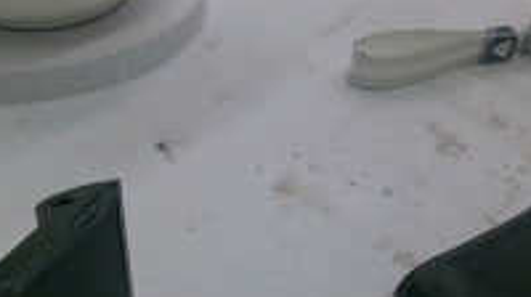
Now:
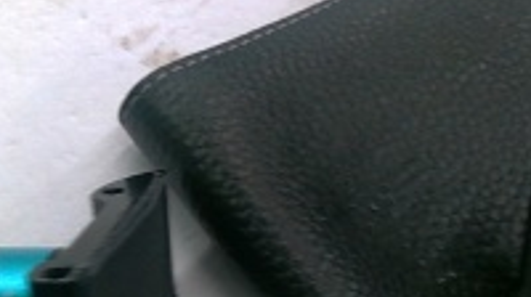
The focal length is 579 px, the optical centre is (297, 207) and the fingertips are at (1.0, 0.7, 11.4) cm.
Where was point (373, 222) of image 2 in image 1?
out of view
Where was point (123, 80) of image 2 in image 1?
[383, 271]
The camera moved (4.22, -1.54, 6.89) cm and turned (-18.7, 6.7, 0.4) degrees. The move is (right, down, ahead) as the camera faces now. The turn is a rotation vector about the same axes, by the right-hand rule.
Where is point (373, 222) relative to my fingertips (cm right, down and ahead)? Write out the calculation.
Same point in image 1: out of view, so can't triangulate
Estimated depth ≈ 10.2 cm
Right of the camera = (x − centre x) × depth ÷ focal length = (373 − 297) × 10.2 ÷ 579 = 1.3 cm
Down from the camera = (y − centre y) × depth ÷ focal length = (222 − 207) × 10.2 ÷ 579 = 0.3 cm
From the fingertips = (right, down, depth) − fingertips = (1.3, 0.3, 10.2) − (1.0, 0.7, 11.4) = (0.3, -0.4, -1.2) cm
Is that point where the fingertips would close? yes
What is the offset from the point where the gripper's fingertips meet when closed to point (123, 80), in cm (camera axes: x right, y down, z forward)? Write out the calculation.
Same point in image 1: (383, 271)
Lens distortion: small
Corrected for the turn = (383, 271) rotated by (18.7, -6.7, -0.4) degrees = (315, 80)
Disparity in x = 315 − 123 = 192 px
Pixels from centre = 315 − 297 = 18 px
Depth = (focal length × move right − pixels from centre × move ahead) ÷ disparity = (579 × 4.22 − 18 × 6.89) ÷ 192 = (2443.38 − 124.02) ÷ 192 = 2319.36 ÷ 192 = 12.1 cm
Right of the camera = (x − centre x) × depth ÷ focal length = (123 − 297) × 12.1 ÷ 579 = -3.6 cm
Down from the camera = (y − centre y) × depth ÷ focal length = (80 − 207) × 12.1 ÷ 579 = -2.7 cm
From the fingertips = (right, down, depth) − fingertips = (-3.6, -2.7, 12.1) − (1.0, 0.7, 11.4) = (-4.6, -3.4, 0.7) cm
Is that point where the fingertips would close? no
